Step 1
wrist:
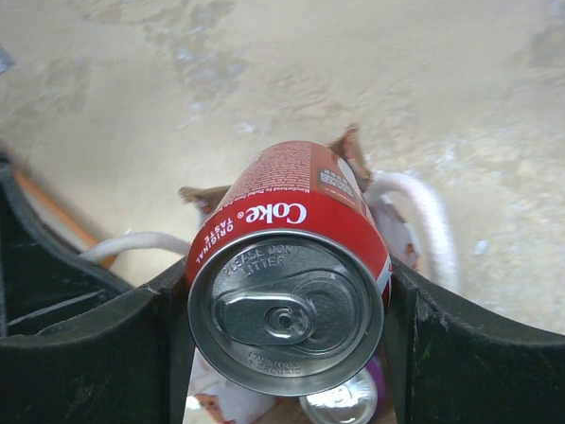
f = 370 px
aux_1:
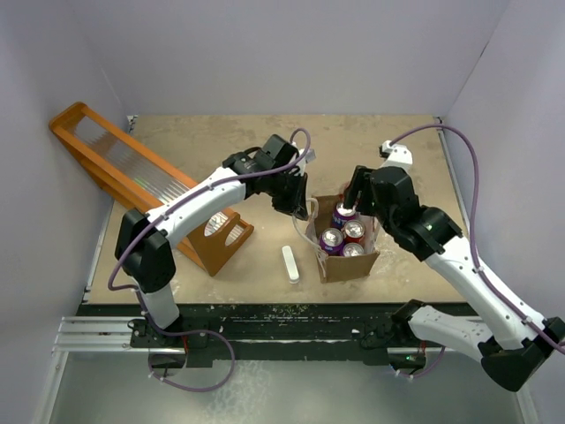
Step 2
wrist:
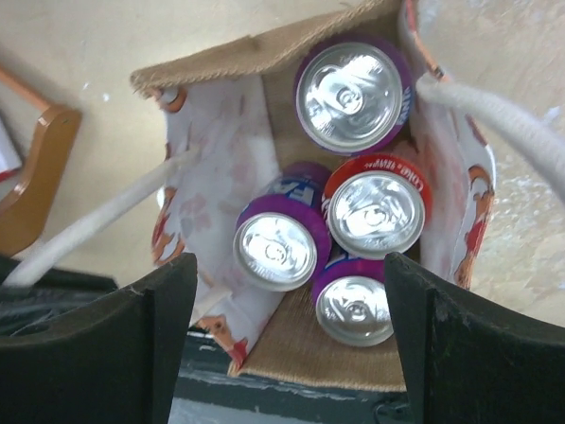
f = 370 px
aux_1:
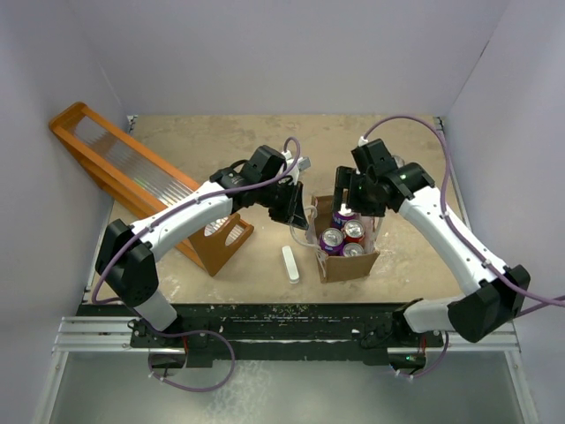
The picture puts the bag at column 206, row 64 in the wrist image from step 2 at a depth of 18.4 cm.
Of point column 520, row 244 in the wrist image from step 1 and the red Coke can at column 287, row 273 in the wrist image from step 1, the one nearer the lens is the red Coke can at column 287, row 273 in the wrist image from step 1.
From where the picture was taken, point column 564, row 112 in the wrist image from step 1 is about 35.4 cm away.
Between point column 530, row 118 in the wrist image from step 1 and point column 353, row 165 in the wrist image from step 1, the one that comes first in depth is point column 353, row 165 in the wrist image from step 1.
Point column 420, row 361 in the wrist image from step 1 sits 9.7 cm from the camera.
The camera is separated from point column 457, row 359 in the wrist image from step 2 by 8.2 cm.
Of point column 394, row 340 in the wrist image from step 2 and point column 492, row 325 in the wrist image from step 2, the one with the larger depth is point column 394, row 340 in the wrist image from step 2.
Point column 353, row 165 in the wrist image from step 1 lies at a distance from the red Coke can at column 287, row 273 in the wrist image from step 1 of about 16.4 cm.
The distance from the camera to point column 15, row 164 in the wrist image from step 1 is 51.7 cm.
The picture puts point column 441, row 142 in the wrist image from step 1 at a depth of 38.0 cm.
